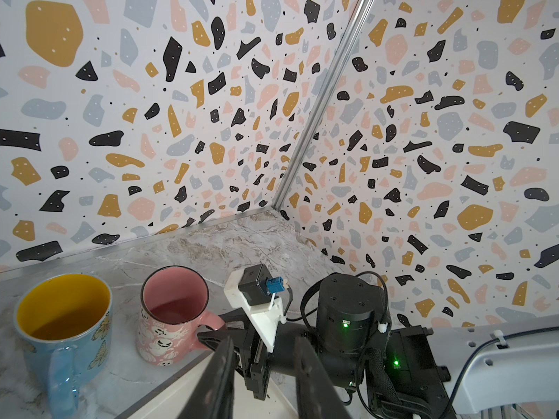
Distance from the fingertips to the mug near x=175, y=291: 12.0 inches.
